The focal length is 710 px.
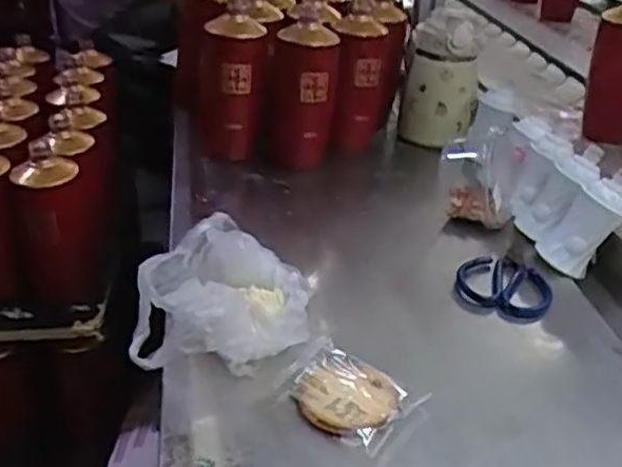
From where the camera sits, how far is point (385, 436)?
52.3 centimetres

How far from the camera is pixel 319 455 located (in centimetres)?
51.0

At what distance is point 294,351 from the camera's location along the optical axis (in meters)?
0.603

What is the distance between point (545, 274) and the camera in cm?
79.5

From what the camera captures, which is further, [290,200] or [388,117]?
[388,117]

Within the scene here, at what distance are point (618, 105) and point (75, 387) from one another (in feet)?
2.814

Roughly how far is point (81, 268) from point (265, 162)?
0.866 ft

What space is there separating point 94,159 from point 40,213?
119mm

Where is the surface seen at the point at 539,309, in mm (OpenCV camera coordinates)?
(228, 76, 712)

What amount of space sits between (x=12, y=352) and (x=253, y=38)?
19.81 inches

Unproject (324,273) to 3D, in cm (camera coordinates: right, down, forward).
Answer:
(1.6, 5.0, 88.1)

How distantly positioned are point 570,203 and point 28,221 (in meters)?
0.605

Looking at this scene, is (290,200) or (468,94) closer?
(290,200)

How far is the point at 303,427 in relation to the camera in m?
0.537

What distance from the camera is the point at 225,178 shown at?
95.7 centimetres

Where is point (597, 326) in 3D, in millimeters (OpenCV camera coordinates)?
(281, 91, 699)

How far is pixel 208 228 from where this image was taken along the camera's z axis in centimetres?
63.8

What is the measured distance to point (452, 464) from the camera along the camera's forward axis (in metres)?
0.519

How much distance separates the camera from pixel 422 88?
1.031 metres

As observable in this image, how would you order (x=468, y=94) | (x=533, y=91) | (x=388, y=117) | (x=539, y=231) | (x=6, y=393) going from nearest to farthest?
(x=539, y=231) < (x=6, y=393) < (x=468, y=94) < (x=388, y=117) < (x=533, y=91)

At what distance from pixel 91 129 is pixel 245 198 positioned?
24.0 cm

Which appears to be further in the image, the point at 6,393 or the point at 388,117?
the point at 388,117

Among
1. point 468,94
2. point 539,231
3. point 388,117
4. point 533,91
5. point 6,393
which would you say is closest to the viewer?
point 539,231
